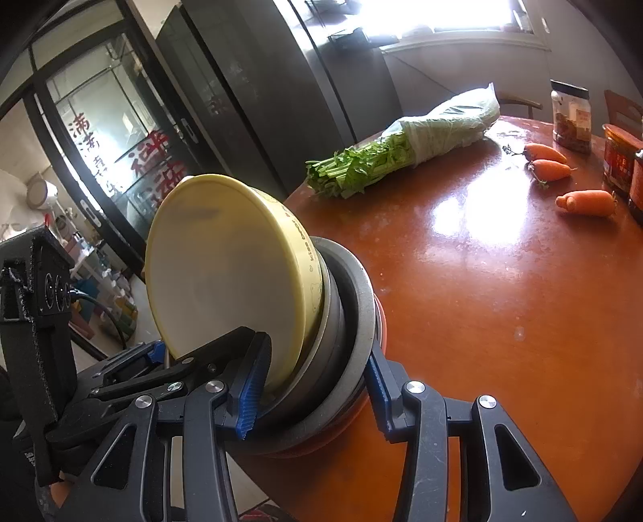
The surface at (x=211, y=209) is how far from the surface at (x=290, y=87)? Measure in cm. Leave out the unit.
90.2

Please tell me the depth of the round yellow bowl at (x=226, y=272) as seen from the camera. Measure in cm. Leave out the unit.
13.5

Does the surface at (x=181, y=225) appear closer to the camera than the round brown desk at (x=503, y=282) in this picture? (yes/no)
yes

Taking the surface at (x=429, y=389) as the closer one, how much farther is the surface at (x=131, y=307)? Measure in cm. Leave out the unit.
202.3

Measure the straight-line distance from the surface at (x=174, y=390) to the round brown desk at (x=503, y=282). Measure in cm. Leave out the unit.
24.2

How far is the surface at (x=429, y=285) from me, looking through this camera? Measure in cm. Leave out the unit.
20.4

